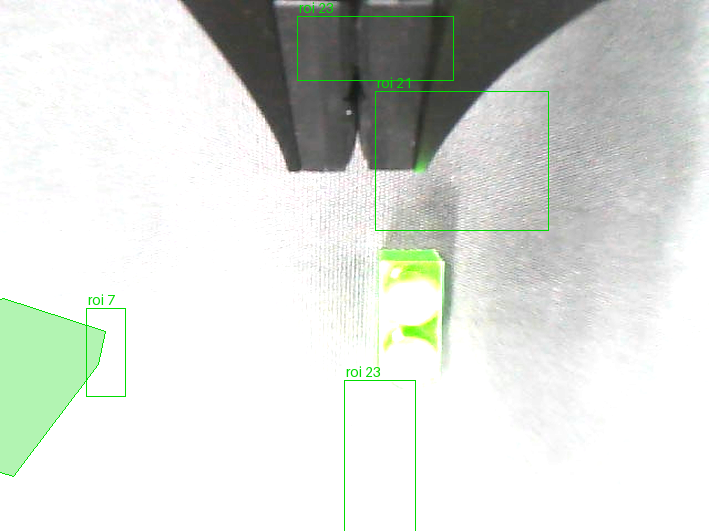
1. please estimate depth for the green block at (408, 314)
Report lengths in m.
0.24 m
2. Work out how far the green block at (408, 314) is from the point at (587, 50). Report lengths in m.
0.15 m
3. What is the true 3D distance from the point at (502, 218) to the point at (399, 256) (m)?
0.06 m
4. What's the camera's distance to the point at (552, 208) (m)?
0.28 m
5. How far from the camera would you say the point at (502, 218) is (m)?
0.28 m
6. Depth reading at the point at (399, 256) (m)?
0.26 m
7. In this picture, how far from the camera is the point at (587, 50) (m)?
0.26 m
